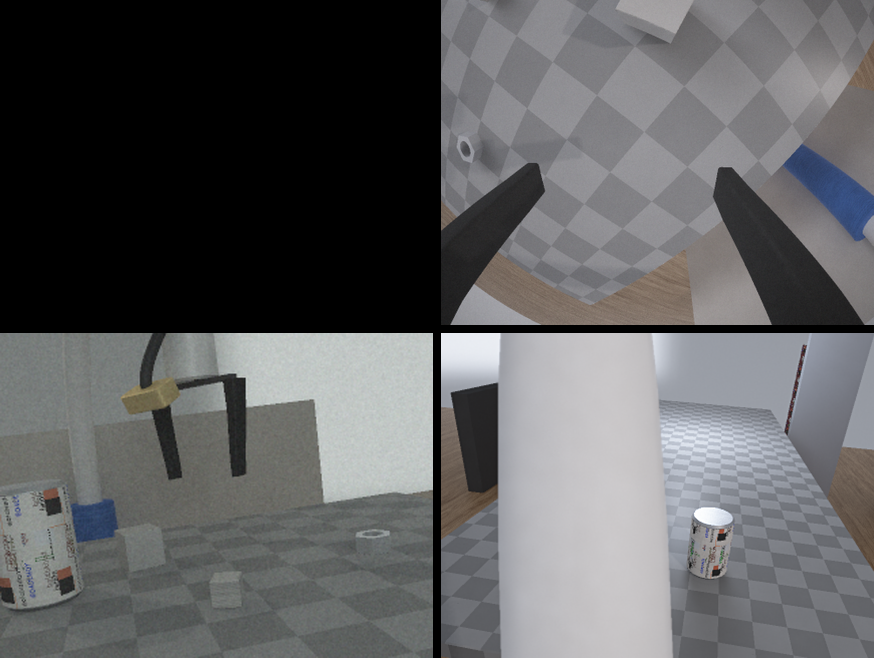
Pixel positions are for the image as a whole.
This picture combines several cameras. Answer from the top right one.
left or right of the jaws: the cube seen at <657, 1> Right.
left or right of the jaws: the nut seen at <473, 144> Left.
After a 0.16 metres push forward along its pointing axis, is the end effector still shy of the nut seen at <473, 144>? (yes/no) No.
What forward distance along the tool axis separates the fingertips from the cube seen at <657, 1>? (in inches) About 1.6 inches.
